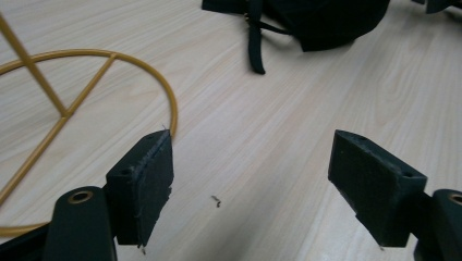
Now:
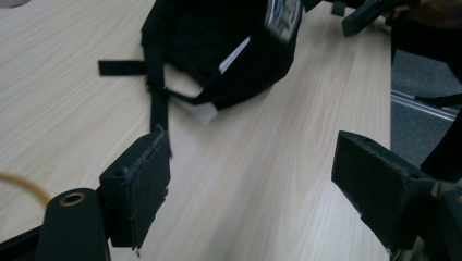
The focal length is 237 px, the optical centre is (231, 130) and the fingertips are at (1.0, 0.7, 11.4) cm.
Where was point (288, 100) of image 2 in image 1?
[367, 57]
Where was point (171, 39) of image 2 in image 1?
out of view
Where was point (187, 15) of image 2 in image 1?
out of view
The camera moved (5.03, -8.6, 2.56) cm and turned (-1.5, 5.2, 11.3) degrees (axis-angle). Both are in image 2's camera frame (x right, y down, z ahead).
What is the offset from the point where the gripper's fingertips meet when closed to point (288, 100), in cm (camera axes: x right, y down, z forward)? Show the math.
Same point in image 1: (367, 57)
Lens distortion: small
Corrected for the turn = (367, 57) rotated by (1.5, -5.2, -11.3) degrees = (324, 31)
Parallax in y = 31 - 100 = -69 px
Pixels from centre = 31 - 130 = -99 px
Depth = (focal length * move down - pixels from centre * move ahead) / parallax = (237 * (-8.6) - (-99) * 2.56) / (-69) = (-2038.2 - (-253.44)) / (-69) = -1784.76 / (-69) = 25.9 cm
Right of the camera = (x - centre x) * depth / focal length = (288 - 231) * 25.9 / 237 = 6.2 cm
Down from the camera = (y - centre y) * depth / focal length = (100 - 130) * 25.9 / 237 = -3.3 cm
Offset = (right, down, depth) - fingertips = (6.2, -3.3, 25.9) - (1.0, 0.7, 11.4) = (5.2, -4.0, 14.5) cm
Between the fingers? no
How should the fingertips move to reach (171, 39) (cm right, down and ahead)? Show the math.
Same point in image 1: out of view, so can't triangulate
Depth: about 28.9 cm
Right of the camera = (x - centre x) * depth / focal length = (171 - 231) * 28.9 / 237 = -7.3 cm
Down from the camera = (y - centre y) * depth / focal length = (39 - 130) * 28.9 / 237 = -11.1 cm
Offset = (right, down, depth) - fingertips = (-7.3, -11.1, 28.9) - (1.0, 0.7, 11.4) = (-8.3, -11.8, 17.5) cm
Between the fingers? no
